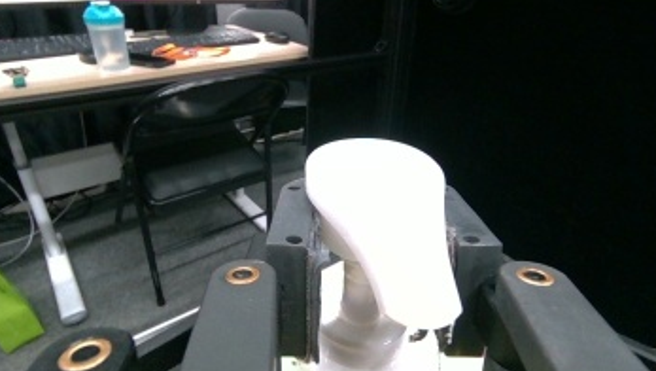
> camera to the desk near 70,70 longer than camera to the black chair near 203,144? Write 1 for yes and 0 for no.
0
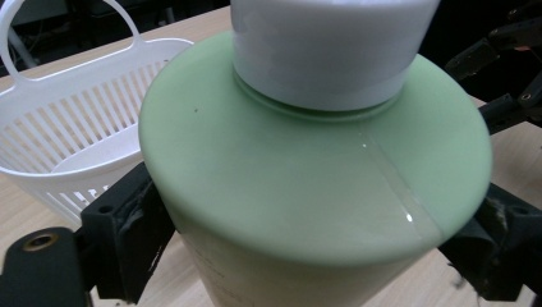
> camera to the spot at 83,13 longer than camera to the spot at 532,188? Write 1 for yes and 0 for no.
1
